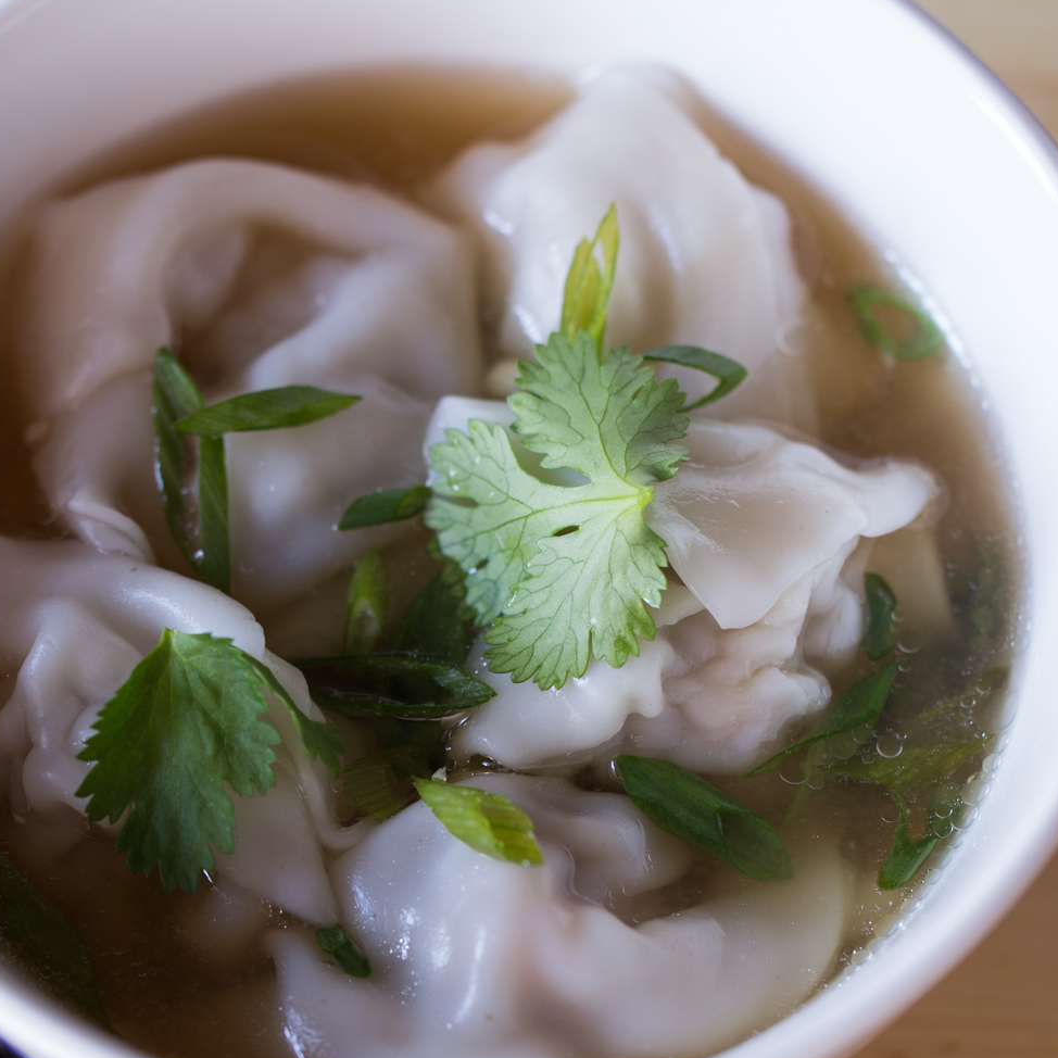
> So how far away from us is the wonton soup in this picture?
24.1 centimetres.
> I wonder if the wonton dumpling at x=544, y=957 is further away from the camera than the folded dumpling wrapper at x=259, y=331.
No.
> how far away is the wonton soup at x=439, y=590 from the folded dumpling wrapper at x=259, y=331
4.0 centimetres.
> How far away from the viewer does the point at x=156, y=735 sit?
22.5 centimetres.
> Let me know the depth of the point at x=337, y=134.
27.1 centimetres.
